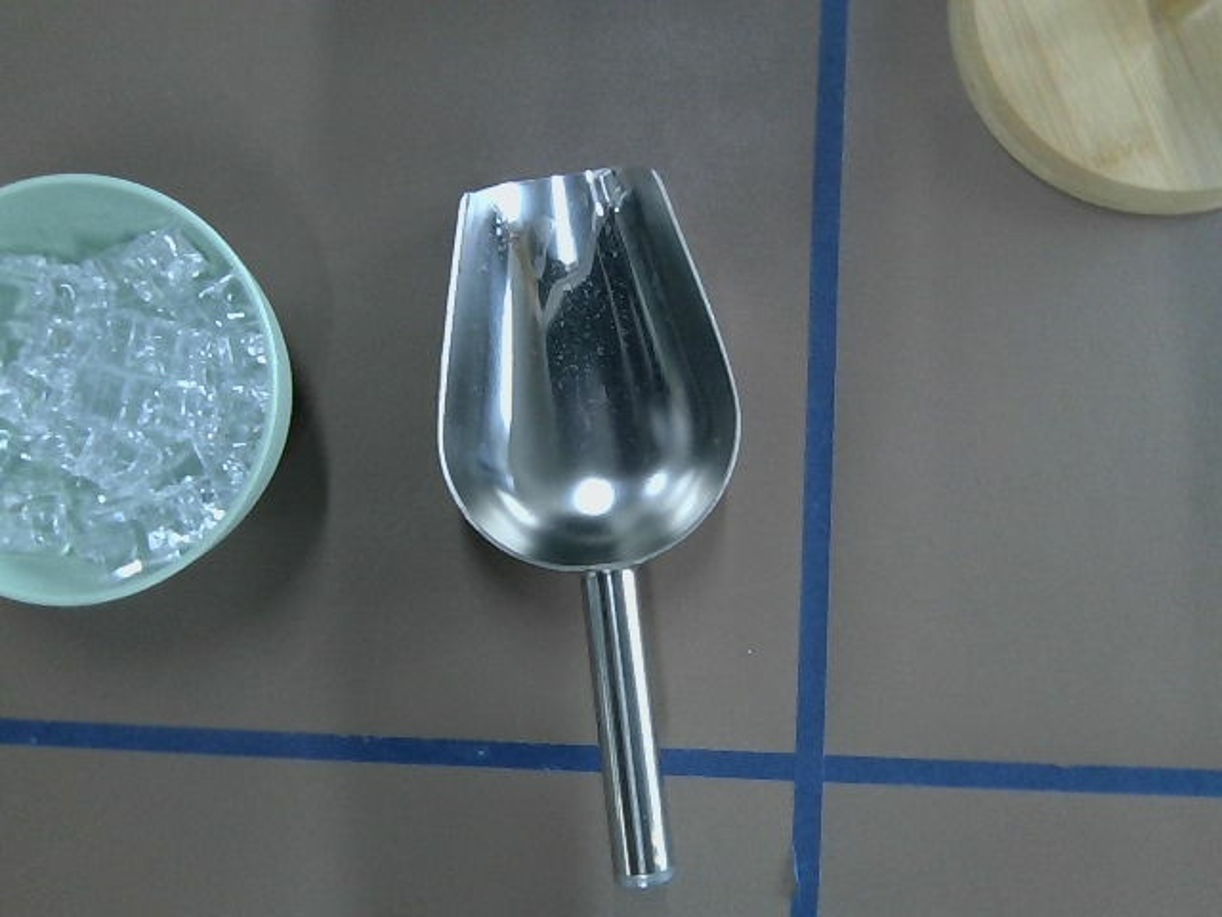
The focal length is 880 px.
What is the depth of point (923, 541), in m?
0.316
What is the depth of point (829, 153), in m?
0.322
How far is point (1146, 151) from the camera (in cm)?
30.5
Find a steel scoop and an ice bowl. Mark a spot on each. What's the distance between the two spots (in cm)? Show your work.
Steel scoop: pixel (589, 400), depth ~ 29.6 cm
Ice bowl: pixel (283, 381), depth ~ 28.0 cm
Difference in the image plane ~ 9.7 cm
Depth difference = 29.6 - 28.0 = 1.6 cm
Total distance = sqrt(difference in the image plane**2 + depth difference**2) = sqrt(9.7**2 + 1.6**2) = 9.8 cm
